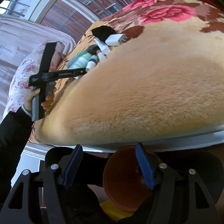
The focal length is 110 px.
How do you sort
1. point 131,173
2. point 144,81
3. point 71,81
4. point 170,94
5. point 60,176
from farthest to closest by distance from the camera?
point 131,173
point 71,81
point 144,81
point 170,94
point 60,176

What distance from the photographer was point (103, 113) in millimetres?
132

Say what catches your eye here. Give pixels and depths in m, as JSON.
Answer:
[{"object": "orange bin", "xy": [122, 186], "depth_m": 0.375}]

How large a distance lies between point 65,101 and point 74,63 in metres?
0.142

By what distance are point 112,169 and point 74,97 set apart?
32.3 cm

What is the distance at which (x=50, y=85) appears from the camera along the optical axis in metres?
0.244

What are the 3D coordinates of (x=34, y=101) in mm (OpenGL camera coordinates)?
(-209, 32, -230)

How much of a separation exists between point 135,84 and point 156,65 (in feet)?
0.112

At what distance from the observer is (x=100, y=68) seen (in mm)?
200

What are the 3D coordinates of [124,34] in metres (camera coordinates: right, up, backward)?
(0.036, 0.216, -0.237)

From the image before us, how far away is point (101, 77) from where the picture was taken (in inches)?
6.62

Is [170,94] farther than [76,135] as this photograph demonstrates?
No

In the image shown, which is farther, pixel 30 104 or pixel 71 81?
pixel 71 81

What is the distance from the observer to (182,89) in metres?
0.078

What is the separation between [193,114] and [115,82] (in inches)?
3.97

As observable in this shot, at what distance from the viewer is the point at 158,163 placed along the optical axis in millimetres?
76

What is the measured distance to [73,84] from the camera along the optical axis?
0.848 ft

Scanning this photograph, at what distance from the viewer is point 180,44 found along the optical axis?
3.76 inches
